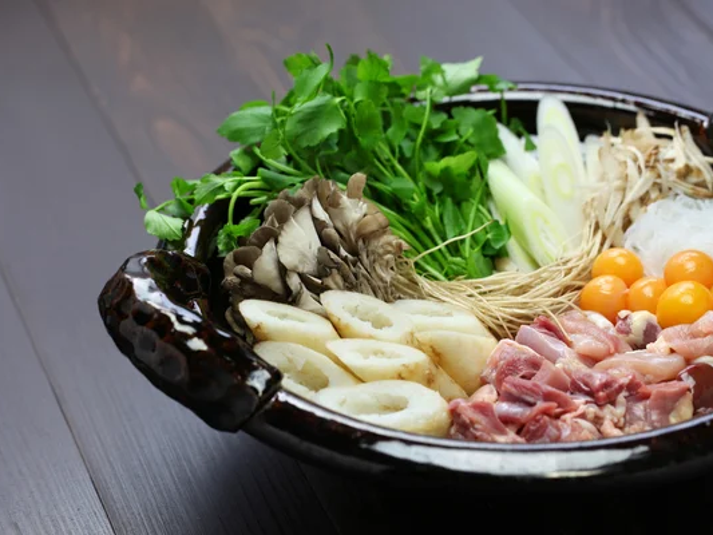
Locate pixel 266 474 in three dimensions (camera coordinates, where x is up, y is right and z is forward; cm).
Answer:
(-38, -16, 167)

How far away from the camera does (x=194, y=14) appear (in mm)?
2960

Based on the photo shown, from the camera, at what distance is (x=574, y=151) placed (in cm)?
210

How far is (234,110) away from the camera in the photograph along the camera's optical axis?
2.59m

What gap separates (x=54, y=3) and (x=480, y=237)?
5.85 ft

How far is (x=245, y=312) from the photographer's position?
5.11 ft

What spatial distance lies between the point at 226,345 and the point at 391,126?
0.81 meters

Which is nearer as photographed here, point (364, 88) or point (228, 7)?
point (364, 88)

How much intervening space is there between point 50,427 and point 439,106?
42.7 inches

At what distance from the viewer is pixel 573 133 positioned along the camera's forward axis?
210 centimetres

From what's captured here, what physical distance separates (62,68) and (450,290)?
1.50 metres

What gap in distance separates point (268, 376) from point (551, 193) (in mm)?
1017

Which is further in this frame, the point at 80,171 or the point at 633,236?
the point at 80,171

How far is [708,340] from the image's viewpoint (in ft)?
5.11

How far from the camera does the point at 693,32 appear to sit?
274cm

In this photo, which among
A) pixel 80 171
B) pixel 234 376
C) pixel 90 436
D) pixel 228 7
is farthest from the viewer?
pixel 228 7

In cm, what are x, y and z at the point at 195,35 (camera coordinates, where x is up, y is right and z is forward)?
(73, -50, 288)

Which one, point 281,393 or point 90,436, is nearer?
point 281,393

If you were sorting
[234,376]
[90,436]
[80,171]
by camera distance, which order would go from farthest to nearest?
1. [80,171]
2. [90,436]
3. [234,376]

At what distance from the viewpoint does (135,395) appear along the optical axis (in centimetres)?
188

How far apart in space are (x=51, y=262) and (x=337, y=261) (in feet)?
2.81

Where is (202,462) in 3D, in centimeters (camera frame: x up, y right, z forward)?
(-36, -29, 171)

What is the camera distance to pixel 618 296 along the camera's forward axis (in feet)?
5.93
